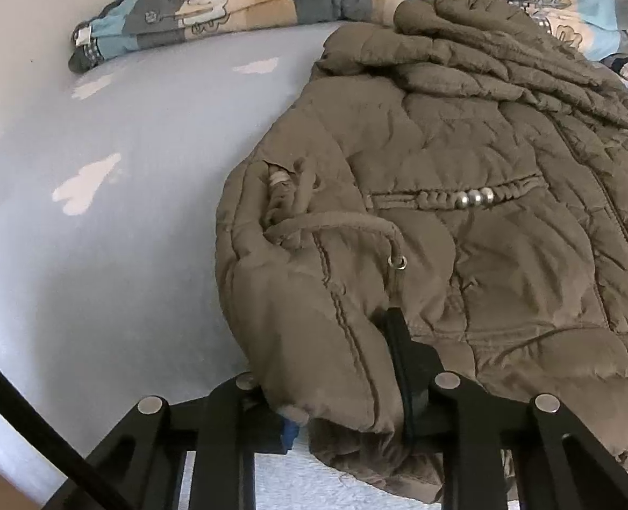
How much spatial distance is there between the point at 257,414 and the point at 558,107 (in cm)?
37.9

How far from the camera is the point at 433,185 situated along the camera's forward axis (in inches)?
7.56

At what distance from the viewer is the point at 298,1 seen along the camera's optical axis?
22.13 inches

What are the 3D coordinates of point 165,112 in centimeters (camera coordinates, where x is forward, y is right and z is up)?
(36.3, -19.4, 17.7)

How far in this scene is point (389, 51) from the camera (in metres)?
0.28

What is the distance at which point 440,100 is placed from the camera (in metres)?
0.26

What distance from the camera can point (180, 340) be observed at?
17.7cm

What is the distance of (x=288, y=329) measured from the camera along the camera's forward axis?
91 millimetres

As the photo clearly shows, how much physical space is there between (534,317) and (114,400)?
0.23 metres

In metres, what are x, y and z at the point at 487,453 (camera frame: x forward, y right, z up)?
(0.051, 0.033, -0.041)

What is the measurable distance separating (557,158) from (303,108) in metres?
0.21

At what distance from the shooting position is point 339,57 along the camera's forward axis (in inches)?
11.66

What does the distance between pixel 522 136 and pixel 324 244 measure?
0.717 feet

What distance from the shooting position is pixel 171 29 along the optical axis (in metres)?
0.58

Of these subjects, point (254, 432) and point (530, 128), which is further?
point (530, 128)

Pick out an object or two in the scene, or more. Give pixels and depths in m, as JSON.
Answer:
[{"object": "pale-blue bed", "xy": [109, 196], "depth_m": 0.266}, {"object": "olive quilted puffer jacket", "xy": [485, 223], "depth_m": 0.173}]

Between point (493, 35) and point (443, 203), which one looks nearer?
point (443, 203)
